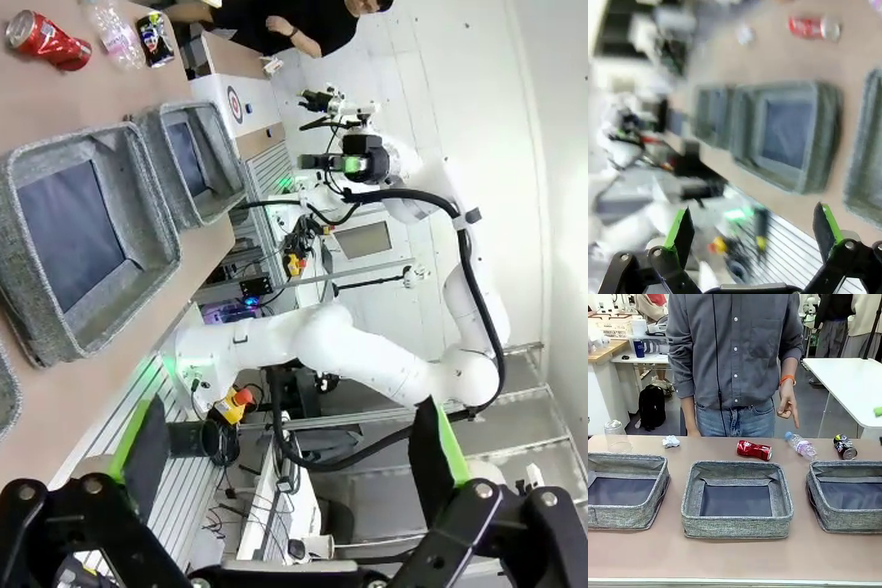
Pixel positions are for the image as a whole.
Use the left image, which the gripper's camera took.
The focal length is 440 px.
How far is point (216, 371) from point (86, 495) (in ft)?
2.954

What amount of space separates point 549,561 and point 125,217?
0.638 meters

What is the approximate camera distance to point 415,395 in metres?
0.895

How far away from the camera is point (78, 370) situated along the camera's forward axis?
0.485 meters

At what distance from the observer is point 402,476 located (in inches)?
121.60

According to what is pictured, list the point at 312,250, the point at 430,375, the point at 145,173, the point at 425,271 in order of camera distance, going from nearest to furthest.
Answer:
the point at 145,173 < the point at 430,375 < the point at 312,250 < the point at 425,271

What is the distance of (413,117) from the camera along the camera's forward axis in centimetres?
306.2

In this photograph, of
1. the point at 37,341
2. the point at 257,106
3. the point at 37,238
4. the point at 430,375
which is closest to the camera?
the point at 37,341

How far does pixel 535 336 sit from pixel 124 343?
379.0 cm

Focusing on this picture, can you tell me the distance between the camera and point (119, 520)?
0.083 m

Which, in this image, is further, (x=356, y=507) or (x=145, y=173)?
(x=356, y=507)

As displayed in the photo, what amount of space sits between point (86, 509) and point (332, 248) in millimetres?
3127

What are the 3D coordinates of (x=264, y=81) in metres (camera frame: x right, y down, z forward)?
(-0.172, -1.318, 2.545)

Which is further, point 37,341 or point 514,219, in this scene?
point 514,219

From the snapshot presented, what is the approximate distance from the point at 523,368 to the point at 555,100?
7.085 feet

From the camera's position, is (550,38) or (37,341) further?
(550,38)

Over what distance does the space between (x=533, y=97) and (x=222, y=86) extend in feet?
7.918

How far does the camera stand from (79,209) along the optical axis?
0.524 meters

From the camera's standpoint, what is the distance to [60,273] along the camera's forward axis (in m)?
0.478

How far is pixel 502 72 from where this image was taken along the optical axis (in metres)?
2.787

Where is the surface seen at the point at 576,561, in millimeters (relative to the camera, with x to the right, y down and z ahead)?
(59, 54, 66)

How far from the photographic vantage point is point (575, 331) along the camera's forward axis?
2.729m

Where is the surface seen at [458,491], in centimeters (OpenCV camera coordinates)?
(3.9, 4.6, 9.3)
